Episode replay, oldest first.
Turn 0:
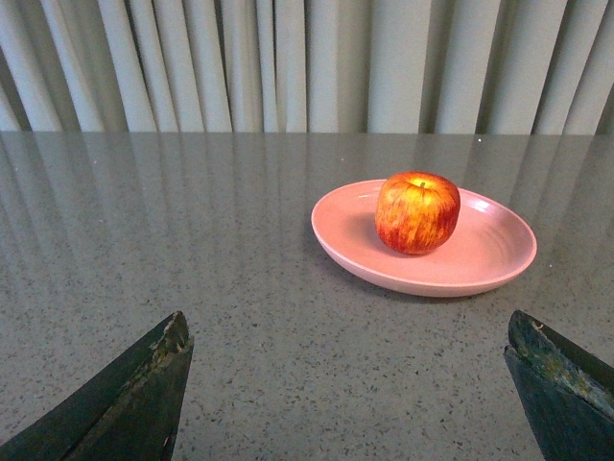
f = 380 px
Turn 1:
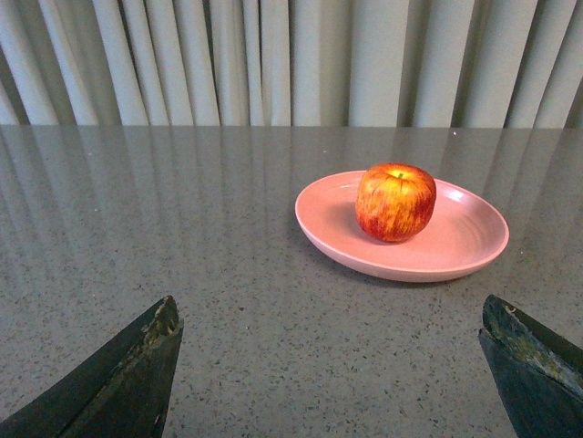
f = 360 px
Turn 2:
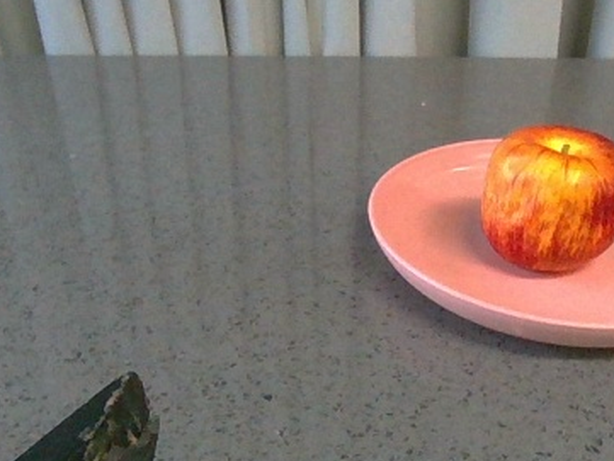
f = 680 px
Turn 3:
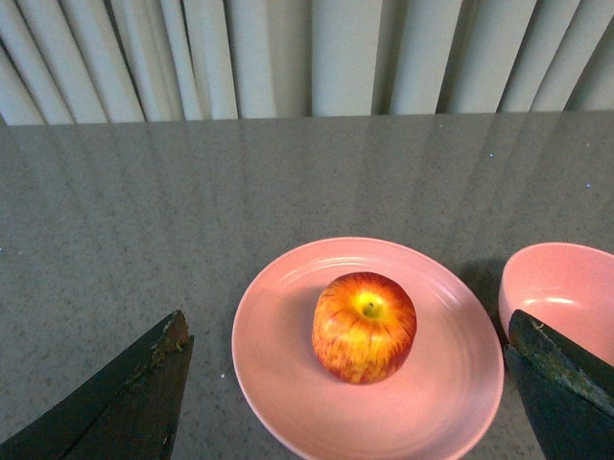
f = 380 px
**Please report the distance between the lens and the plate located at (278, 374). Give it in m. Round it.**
0.28 metres

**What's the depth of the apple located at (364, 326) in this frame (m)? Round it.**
0.23 metres

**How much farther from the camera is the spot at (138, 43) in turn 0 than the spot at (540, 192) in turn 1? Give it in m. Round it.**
0.18 metres

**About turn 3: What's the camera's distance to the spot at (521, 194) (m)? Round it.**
0.47 metres

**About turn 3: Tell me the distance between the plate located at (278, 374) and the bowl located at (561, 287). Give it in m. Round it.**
0.25 metres

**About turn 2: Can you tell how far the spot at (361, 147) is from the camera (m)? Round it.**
0.50 metres

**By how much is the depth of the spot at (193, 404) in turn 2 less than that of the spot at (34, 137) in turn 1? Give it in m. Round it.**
0.40 metres

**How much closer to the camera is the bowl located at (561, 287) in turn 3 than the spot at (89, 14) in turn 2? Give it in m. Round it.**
0.40 metres

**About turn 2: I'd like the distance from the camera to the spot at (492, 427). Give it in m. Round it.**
0.25 metres

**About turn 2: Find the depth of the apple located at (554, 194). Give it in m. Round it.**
0.29 metres

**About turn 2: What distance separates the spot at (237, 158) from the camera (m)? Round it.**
0.48 metres

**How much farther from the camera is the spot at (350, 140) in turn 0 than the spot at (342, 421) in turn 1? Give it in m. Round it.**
0.49 metres

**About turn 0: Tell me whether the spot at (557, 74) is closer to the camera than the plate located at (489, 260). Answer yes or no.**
no

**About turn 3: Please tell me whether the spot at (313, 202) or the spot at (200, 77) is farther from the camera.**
the spot at (200, 77)

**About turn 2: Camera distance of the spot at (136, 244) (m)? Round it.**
0.38 metres

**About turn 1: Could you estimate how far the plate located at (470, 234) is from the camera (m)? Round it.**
0.35 metres

